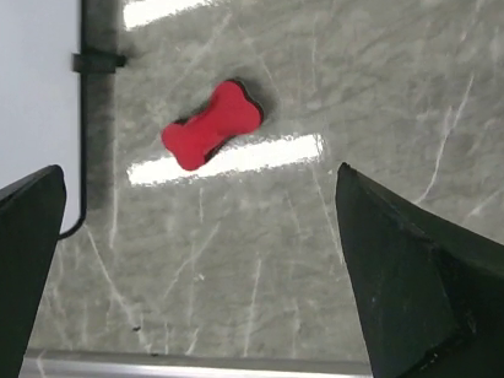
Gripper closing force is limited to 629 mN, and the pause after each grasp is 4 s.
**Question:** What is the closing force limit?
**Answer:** The closing force limit is 629 mN.

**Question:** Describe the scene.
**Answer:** A red, bone-shaped object with a dark underside lies on a grey, marble-patterned surface with bright reflections on it. Dark gripper fingers reach in from the left and right sides. Part of a pale panel with a dark edge shows at the upper left, and a metallic strip runs along the bottom.

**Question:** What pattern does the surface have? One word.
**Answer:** Marble

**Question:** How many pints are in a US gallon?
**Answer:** 8 pints

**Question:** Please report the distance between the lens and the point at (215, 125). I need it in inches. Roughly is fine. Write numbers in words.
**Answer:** thirteen inches

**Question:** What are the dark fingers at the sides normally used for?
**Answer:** They are used for gripping and picking up objects.

